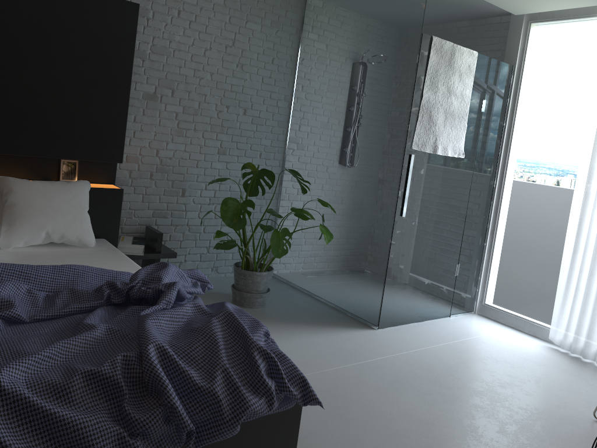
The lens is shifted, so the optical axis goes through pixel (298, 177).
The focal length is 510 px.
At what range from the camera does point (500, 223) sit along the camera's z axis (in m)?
4.32

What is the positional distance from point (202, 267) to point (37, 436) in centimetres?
309

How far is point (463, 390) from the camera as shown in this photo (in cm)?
289

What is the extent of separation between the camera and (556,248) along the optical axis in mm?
3955

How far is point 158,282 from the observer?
6.87 ft

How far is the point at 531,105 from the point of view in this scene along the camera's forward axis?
4184mm

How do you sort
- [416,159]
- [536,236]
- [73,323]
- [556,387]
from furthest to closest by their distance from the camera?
[536,236]
[416,159]
[556,387]
[73,323]

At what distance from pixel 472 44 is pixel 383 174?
70.5 inches

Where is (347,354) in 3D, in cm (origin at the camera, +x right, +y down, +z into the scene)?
(30, 109, 316)

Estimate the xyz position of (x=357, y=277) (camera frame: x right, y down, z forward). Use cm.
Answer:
(44, 75, 387)

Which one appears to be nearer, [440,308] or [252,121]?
[440,308]

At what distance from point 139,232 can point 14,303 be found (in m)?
2.15

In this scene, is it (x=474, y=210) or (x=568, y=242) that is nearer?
(x=568, y=242)

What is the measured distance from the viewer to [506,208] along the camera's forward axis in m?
4.30

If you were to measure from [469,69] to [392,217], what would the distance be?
1.28 metres

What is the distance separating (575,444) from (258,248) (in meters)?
2.85

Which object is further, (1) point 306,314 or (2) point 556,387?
(1) point 306,314

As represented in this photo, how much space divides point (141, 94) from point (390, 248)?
214cm

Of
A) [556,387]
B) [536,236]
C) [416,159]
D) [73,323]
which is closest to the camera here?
[73,323]

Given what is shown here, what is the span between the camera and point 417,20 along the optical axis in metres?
3.56

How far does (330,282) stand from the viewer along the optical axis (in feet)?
13.4

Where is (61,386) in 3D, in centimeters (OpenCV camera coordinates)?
(-62, 55, 135)

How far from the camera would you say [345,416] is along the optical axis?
245 cm
